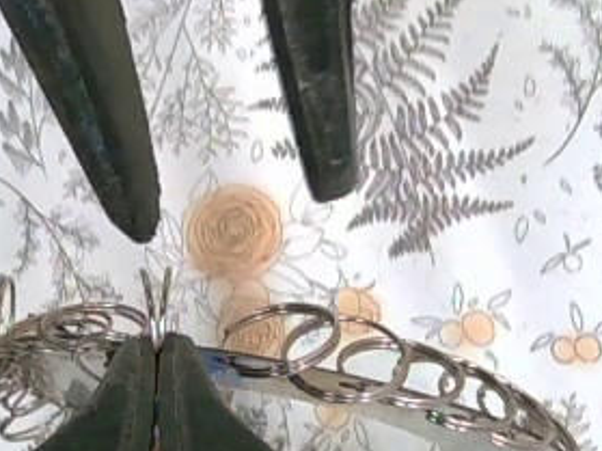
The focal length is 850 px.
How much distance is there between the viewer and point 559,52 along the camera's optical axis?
1.160 ft

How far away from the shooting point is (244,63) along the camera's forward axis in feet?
1.20

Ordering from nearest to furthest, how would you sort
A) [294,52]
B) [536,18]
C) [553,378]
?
[294,52]
[553,378]
[536,18]

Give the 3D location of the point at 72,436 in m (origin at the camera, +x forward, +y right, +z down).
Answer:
(0.093, -0.026, 0.024)

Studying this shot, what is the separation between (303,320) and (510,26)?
0.15 meters

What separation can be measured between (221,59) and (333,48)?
276 millimetres

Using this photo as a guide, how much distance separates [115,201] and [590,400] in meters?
0.24

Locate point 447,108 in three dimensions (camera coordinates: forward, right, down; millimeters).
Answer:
(349, 56, -46)

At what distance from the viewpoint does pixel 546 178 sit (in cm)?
33.6

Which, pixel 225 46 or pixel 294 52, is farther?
pixel 225 46

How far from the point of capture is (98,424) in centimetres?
9.7

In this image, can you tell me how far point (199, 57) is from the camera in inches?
14.47

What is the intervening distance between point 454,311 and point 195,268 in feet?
0.32

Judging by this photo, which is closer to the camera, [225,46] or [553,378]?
[553,378]

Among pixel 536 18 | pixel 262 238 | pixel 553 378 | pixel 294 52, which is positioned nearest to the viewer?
pixel 294 52

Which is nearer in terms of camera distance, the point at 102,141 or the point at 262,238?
the point at 102,141

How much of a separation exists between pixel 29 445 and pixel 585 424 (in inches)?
7.92

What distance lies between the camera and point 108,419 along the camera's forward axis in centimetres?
9.8

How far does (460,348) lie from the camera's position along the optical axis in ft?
1.04

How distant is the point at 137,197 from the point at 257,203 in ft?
0.77

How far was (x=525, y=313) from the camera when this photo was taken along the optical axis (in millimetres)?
319

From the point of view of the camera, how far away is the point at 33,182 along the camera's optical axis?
353mm

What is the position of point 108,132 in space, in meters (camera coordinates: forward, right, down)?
(0.102, -0.024, -0.011)
